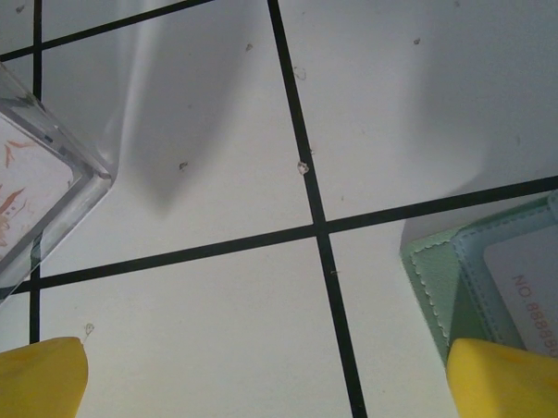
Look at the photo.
how much further does the gripper need to advance to be level with the white card at (522, 263)
~1.5 centimeters
Horizontal and vertical move so the jaws point at the white card at (522, 263)?
right by 6.9 centimeters; up by 1.9 centimeters
